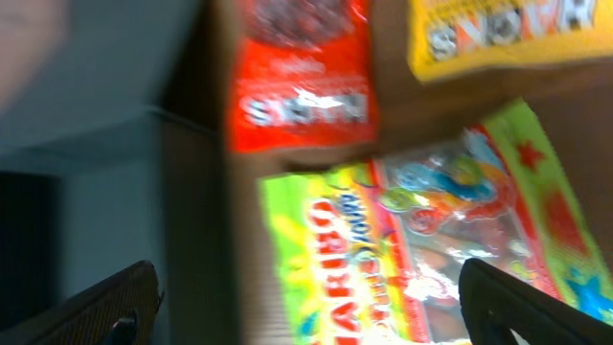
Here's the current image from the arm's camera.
To grasp the yellow packet, the jaws have to slide right.
The approach-axis offset between the TCP and the yellow packet is 0.138 meters.
In image space, the end effector points at the yellow packet after moving up.
